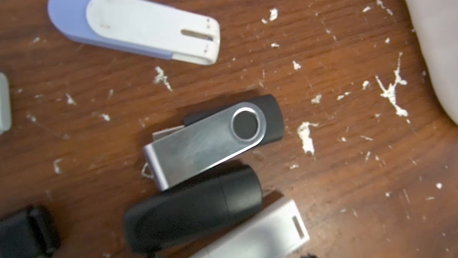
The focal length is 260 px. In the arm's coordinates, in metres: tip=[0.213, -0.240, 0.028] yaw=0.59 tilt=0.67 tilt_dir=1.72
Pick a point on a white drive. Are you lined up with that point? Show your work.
White drive: at (239, 254)
Spot straight below the gripper: (230, 252)
Gap right in the image ≈ 0.004 m
Gap up in the image ≈ -0.001 m
Image right, in the arm's axes = (cos(yaw), sin(yaw)) = (cos(0.59), sin(0.59)) = (0.831, 0.556)
Image up, in the arm's axes = (-sin(yaw), cos(yaw)) = (-0.556, 0.831)
Move = gap right × image right + gap up × image up = 0.004 × (0.831, 0.556) + (-0.001) × (-0.556, 0.831) = (0.004, 0.001) m
Goal = tip + move = (0.213, -0.240) + (0.004, 0.001) = (0.217, -0.239) m
Length of the move = √(0.004² + 0.001²) = 0.004 m
Lined up (within 0.02 m)? 0.004 < 0.02, so yes
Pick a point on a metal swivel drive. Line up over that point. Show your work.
Metal swivel drive: at (212, 138)
Spot straight below the gripper: (230, 252)
Gap right in the image ≈ -0.009 m
Gap up in the image ≈ 0.040 m
Image right, in the arm's axes = (cos(yaw), sin(yaw)) = (cos(0.59), sin(0.59)) = (0.831, 0.556)
Image up, in the arm's axes = (-sin(yaw), cos(yaw)) = (-0.556, 0.831)
Move = gap right × image right + gap up × image up = -0.009 × (0.831, 0.556) + 0.040 × (-0.556, 0.831) = (-0.030, 0.028) m
Goal = tip + move = (0.213, -0.240) + (-0.030, 0.028) = (0.183, -0.212) m
Length of the move = √((-0.030)² + 0.028²) = 0.041 m
Lined up before the move (within 0.02 m)? 0.041 ≥ 0.02, so no
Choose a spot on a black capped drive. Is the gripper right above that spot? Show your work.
Black capped drive: at (191, 215)
Spot straight below the gripper: (230, 252)
Gap right in the image ≈ -0.016 m
Gap up in the image ≈ 0.014 m
Image right, in the arm's axes = (cos(yaw), sin(yaw)) = (cos(0.59), sin(0.59)) = (0.831, 0.556)
Image up, in the arm's axes = (-sin(yaw), cos(yaw)) = (-0.556, 0.831)
Move = gap right × image right + gap up × image up = -0.016 × (0.831, 0.556) + 0.014 × (-0.556, 0.831) = (-0.021, 0.003) m
Goal = tip + move = (0.213, -0.240) + (-0.021, 0.003) = (0.192, -0.237) m
Length of the move = √((-0.021)² + 0.003²) = 0.021 m
Lined up (within 0.02 m)? 0.021 ≥ 0.02, so no
